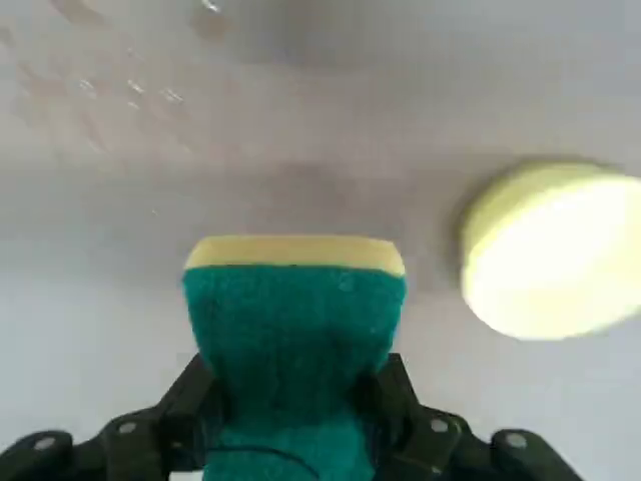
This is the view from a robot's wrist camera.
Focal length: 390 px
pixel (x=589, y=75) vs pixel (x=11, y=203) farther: pixel (x=11, y=203)
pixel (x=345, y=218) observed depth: 25.7 centimetres
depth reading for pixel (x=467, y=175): 23.7 centimetres
